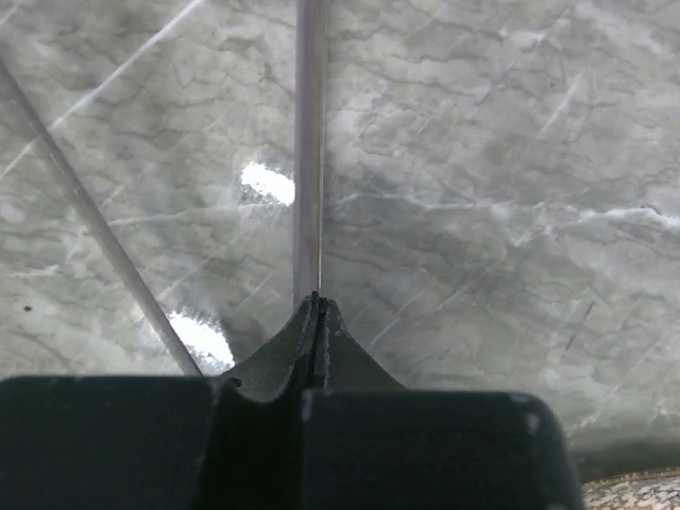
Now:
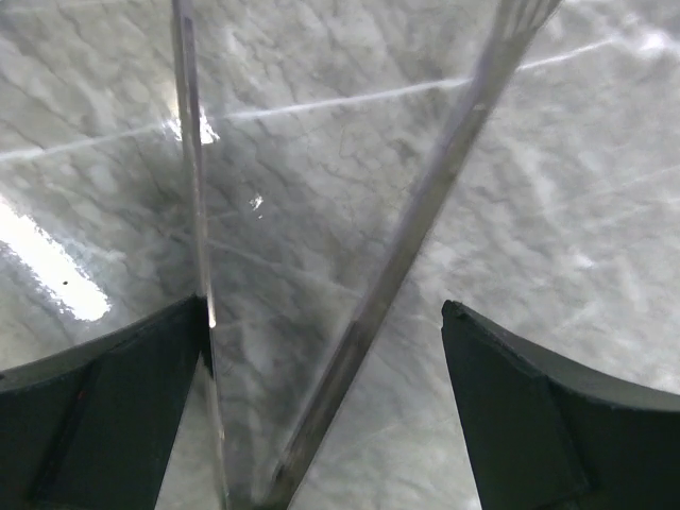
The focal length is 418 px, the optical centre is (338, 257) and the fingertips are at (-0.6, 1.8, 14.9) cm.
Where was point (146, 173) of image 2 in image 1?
[37, 192]
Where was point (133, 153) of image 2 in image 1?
[19, 181]
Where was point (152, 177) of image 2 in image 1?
[43, 193]
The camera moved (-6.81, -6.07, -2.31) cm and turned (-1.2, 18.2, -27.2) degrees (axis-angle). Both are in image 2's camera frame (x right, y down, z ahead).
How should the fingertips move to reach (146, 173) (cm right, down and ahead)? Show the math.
In image 1: (37, 192)
Lens distortion: small
Corrected for the turn = (37, 192) rotated by (1.2, -18.2, 27.2) degrees = (-132, -56)
Shift in x = -132 - 146 = -278 px
Pixels from centre = -132 - 338 = -470 px
Depth = (focal length * move right - pixels from centre * move ahead) / shift = (418 * (-6.81) - (-470) * (-2.31)) / (-278) = (-2846.58 - 1085.7) / (-278) = -3932.28 / (-278) = 14.1 cm
Right of the camera = (x - centre x) * depth / focal length = (146 - 338) * 14.1 / 418 = -6.5 cm
Down from the camera = (y - centre y) * depth / focal length = (173 - 257) * 14.1 / 418 = -2.8 cm
Offset = (right, down, depth) - fingertips = (-6.5, -2.8, 14.1) - (-0.6, 1.8, 14.9) = (-5.9, -4.6, -0.8) cm
Between the fingers? no
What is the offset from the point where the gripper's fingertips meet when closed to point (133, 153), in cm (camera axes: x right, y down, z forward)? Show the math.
In image 1: (19, 181)
Lens distortion: small
Corrected for the turn = (19, 181) rotated by (1.2, -18.2, 27.2) degrees = (-154, -85)
Shift in x = -154 - 133 = -287 px
Pixels from centre = -154 - 338 = -492 px
Depth = (focal length * move right - pixels from centre * move ahead) / shift = (418 * (-6.81) - (-492) * (-2.31)) / (-287) = (-2846.58 - 1136.52) / (-287) = -3983.1 / (-287) = 13.9 cm
Right of the camera = (x - centre x) * depth / focal length = (133 - 338) * 13.9 / 418 = -6.8 cm
Down from the camera = (y - centre y) * depth / focal length = (153 - 257) * 13.9 / 418 = -3.5 cm
Offset = (right, down, depth) - fingertips = (-6.8, -3.5, 13.9) - (-0.6, 1.8, 14.9) = (-6.2, -5.3, -1.0) cm
Between the fingers? no
